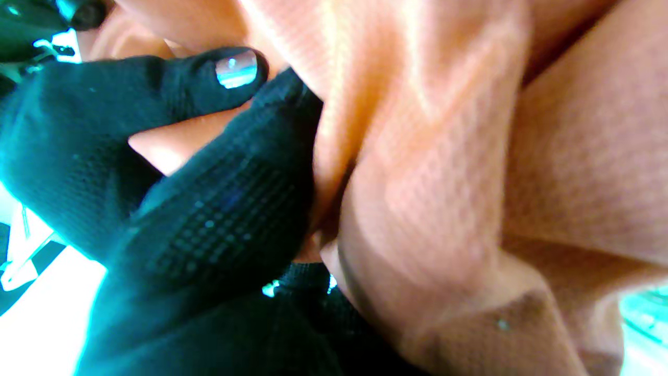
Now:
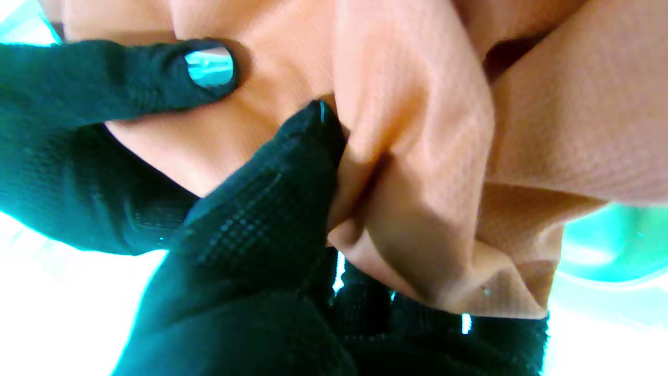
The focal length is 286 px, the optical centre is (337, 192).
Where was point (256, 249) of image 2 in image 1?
on the gripper
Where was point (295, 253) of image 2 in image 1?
on the gripper
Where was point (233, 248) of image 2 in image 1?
on the gripper
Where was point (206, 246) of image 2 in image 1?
on the gripper
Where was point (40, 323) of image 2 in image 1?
out of view
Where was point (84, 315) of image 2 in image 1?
out of view
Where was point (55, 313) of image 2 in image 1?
out of view
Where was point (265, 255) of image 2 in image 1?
on the gripper
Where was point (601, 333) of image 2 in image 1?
out of view
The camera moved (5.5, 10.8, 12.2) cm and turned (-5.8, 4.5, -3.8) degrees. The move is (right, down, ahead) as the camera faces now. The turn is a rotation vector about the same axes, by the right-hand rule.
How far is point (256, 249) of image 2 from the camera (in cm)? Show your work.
Same point in image 1: it moves with the camera, so can't triangulate
Depth by eye ≈ 6.8 cm
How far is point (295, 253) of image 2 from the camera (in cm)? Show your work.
Same point in image 1: it moves with the camera, so can't triangulate
Depth by eye ≈ 7.5 cm
